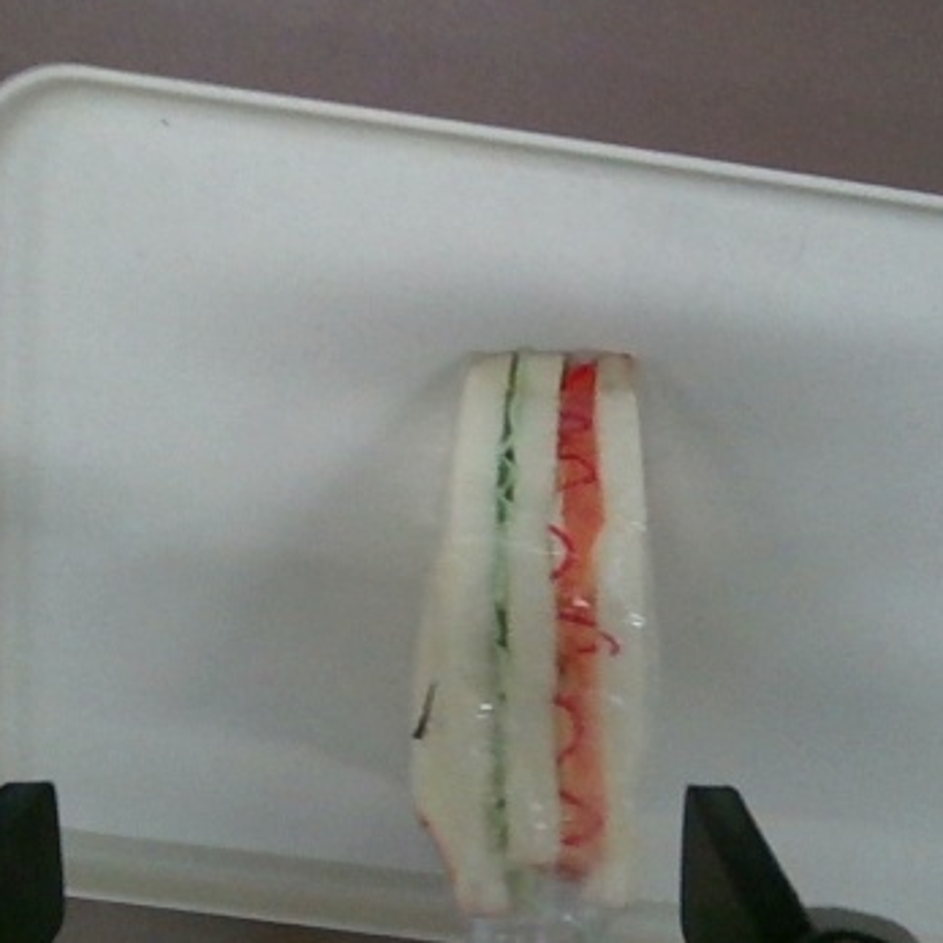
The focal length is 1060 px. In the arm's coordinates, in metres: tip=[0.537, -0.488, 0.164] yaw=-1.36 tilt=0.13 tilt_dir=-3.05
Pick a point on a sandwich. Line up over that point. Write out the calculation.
Sandwich: at (539, 623)
Going straight down, the gripper lands at: (422, 477)
Error right in the picture ≈ 0.030 m
Error up in the picture ≈ -0.013 m
Picture right, in the arm's axes = (cos(yaw), sin(yaw)) = (cos(-1.36), sin(-1.36)) = (0.209, -0.978)
Picture up, in the arm's axes = (-sin(yaw), cos(yaw)) = (0.978, 0.209)
Move = error right × picture right + error up × picture up = 0.030 × (0.209, -0.978) + (-0.013) × (0.978, 0.209) = (-0.006, -0.032) m
Target = tip + move = (0.537, -0.488) + (-0.006, -0.032) = (0.531, -0.520) m
Distance to move = √((-0.006)² + (-0.032)²) = 0.033 m
Lined up before the move (within 0.02 m)? 0.033 ≥ 0.02, so no
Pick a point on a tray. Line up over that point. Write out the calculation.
Tray: at (183, 335)
Going straight down, the gripper lands at: (422, 477)
Error right in the picture ≈ -0.068 m
Error up in the picture ≈ 0.043 m
Picture right, in the arm's axes = (cos(yaw), sin(yaw)) = (cos(-1.36), sin(-1.36)) = (0.209, -0.978)
Picture up, in the arm's axes = (-sin(yaw), cos(yaw)) = (0.978, 0.209)
Move = error right × picture right + error up × picture up = -0.068 × (0.209, -0.978) + 0.043 × (0.978, 0.209) = (0.028, 0.075) m
Target = tip + move = (0.537, -0.488) + (0.028, 0.075) = (0.565, -0.413) m
Distance to move = √(0.028² + 0.075²) = 0.080 m
Lined up before the move (within 0.02 m)? 0.080 ≥ 0.02, so no
